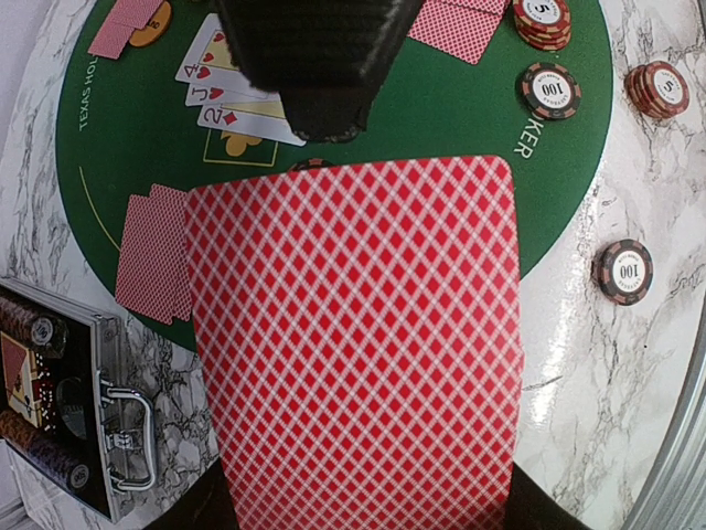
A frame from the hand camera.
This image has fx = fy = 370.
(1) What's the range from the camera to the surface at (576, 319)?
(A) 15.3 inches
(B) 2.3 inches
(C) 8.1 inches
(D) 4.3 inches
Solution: (C) 8.1 inches
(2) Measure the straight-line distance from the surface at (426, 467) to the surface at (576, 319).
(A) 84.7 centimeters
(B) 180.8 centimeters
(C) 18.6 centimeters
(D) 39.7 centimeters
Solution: (C) 18.6 centimeters
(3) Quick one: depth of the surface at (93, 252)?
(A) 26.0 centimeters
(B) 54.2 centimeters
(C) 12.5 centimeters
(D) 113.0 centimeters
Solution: (A) 26.0 centimeters
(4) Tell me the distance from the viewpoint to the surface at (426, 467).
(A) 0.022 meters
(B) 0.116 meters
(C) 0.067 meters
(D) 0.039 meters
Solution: (C) 0.067 meters
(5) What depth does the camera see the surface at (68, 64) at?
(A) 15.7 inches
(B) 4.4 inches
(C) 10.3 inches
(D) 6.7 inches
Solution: (C) 10.3 inches
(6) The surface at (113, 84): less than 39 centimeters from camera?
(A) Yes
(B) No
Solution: (A) Yes
